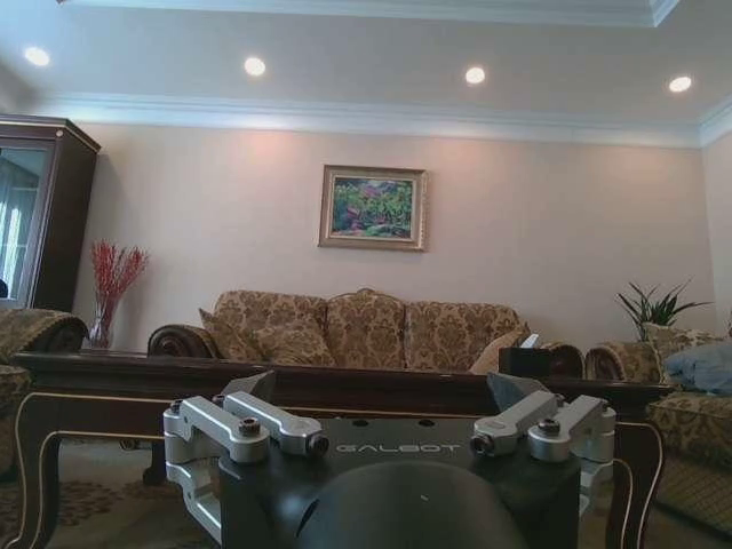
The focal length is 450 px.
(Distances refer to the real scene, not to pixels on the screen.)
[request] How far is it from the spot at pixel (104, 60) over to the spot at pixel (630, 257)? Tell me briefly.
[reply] That's roughly 4.15 metres.
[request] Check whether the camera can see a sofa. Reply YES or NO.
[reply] YES
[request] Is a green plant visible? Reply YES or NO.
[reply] YES
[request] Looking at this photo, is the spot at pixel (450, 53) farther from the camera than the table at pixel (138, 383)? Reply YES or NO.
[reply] YES
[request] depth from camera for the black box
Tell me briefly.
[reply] That's 1.35 metres.
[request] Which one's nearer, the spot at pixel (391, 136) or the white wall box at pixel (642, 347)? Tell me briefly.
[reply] I can't spot any white wall box.
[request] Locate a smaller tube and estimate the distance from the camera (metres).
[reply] No smaller tube in view, so I can't say.
